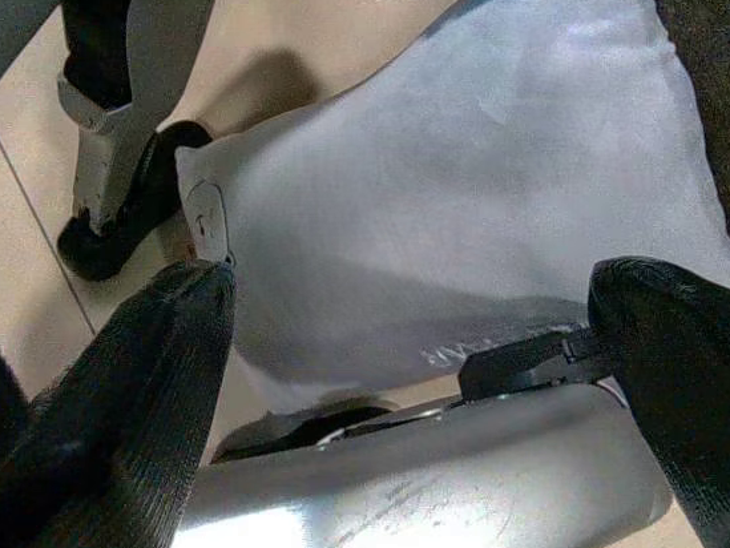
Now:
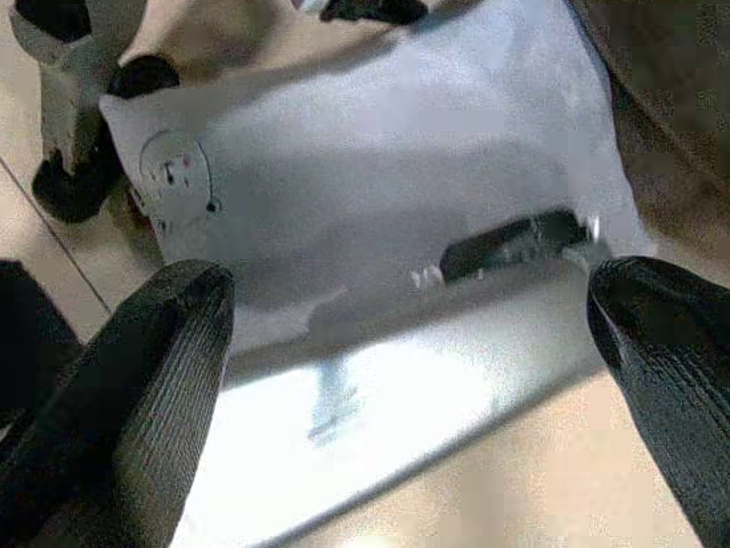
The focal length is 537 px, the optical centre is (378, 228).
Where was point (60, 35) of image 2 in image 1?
[99, 100]
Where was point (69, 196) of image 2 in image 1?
[94, 253]
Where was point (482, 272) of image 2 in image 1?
[504, 395]
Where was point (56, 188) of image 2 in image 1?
[81, 246]
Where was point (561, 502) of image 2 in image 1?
out of view
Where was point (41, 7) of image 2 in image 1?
[84, 74]
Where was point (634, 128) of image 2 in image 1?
hidden
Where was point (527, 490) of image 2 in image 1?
out of view
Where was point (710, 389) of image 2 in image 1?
on the gripper
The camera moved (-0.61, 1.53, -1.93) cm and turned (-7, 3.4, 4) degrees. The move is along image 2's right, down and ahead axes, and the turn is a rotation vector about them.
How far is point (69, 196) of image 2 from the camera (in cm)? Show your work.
In image 1: (94, 253)
Lens distortion: small
Corrected for the turn = (94, 253) rotated by (7, -3.4, -4) degrees = (52, 209)
Shift in x = 52 − 69 = -17 px
Pixels from centre = 52 − 378 = -326 px
Depth = (focal length × move right − pixels from centre × move ahead) / shift = (537 × (-0.61) − (-326) × (-1.93)) / (-17) = (-327.57 − 629.18) / (-17) = -956.75 / (-17) = 56.3 cm
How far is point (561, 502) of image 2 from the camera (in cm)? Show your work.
In image 1: out of view, so can't triangulate
Depth ≈ 54.8 cm
